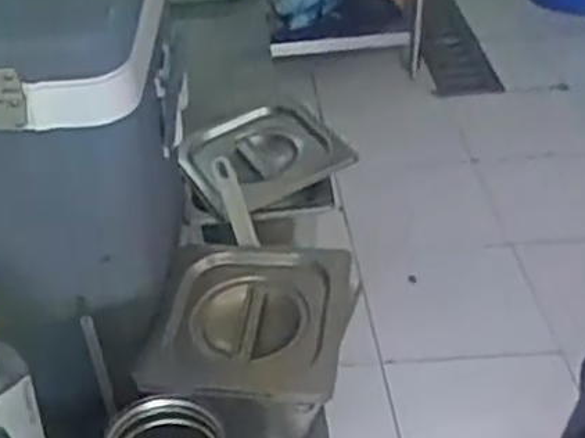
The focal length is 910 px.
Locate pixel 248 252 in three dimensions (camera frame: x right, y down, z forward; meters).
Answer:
(-0.042, 0.033, 0.871)

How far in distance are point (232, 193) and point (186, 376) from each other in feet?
0.664

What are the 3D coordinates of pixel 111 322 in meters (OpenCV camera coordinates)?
(-0.158, 0.090, 0.778)

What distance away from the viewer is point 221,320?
2.673ft

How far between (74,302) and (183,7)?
1.007m

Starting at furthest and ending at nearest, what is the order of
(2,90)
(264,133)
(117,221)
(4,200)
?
(264,133) > (117,221) > (4,200) > (2,90)

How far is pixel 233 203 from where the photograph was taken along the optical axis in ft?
2.916

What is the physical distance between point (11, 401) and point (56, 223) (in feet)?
0.549

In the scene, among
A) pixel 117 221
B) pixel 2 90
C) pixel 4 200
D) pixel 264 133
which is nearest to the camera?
pixel 2 90

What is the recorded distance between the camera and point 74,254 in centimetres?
80.2

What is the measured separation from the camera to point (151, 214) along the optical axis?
843 millimetres

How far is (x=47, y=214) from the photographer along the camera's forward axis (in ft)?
2.472

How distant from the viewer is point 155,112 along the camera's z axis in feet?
2.603

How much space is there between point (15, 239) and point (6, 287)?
0.206ft

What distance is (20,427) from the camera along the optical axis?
2.248ft

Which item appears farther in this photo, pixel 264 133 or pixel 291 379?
pixel 264 133

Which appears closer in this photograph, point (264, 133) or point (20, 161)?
point (20, 161)

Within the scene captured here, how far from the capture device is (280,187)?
38.23 inches

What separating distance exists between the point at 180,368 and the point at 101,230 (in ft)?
0.468

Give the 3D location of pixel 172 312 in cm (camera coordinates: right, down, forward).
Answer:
(-10.9, 8.5, 81.5)

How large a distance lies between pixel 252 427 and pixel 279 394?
0.089m

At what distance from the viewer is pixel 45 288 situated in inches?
32.17

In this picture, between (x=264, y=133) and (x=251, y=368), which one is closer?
(x=251, y=368)
